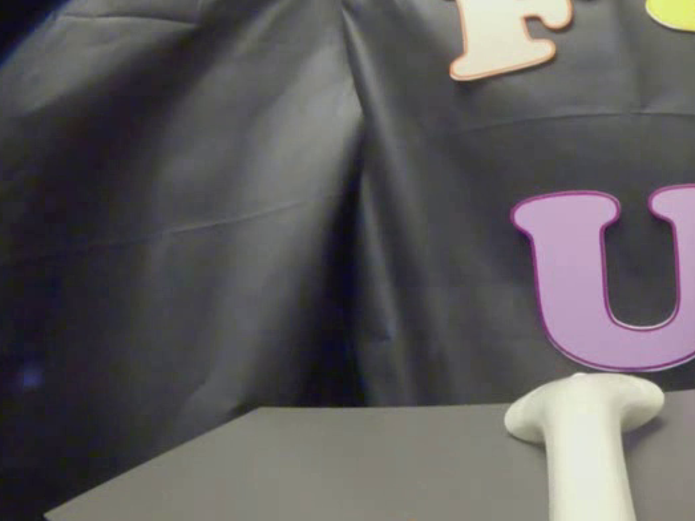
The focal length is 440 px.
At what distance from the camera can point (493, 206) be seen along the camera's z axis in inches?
24.36

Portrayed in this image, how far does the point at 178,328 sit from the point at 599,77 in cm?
68.4

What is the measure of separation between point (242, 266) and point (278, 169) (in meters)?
0.158

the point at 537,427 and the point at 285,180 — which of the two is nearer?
the point at 537,427

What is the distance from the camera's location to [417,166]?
26.24 inches

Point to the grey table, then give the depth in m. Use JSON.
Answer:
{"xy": [307, 487], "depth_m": 0.224}

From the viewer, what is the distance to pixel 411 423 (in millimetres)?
303

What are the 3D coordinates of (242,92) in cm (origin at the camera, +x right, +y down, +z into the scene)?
(-18.5, -28.6, 59.6)

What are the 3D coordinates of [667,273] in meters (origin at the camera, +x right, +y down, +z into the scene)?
(0.415, 0.001, 0.465)

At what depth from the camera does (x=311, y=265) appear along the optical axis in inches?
22.97

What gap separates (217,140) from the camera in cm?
56.5

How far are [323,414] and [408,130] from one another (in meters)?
0.507

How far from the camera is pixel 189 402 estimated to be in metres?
0.479

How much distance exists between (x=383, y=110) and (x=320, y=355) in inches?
17.31

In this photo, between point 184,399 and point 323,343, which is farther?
point 323,343

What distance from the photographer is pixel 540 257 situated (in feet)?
1.891

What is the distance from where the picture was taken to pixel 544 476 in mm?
180

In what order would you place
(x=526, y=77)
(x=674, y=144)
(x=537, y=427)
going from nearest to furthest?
(x=537, y=427) < (x=674, y=144) < (x=526, y=77)
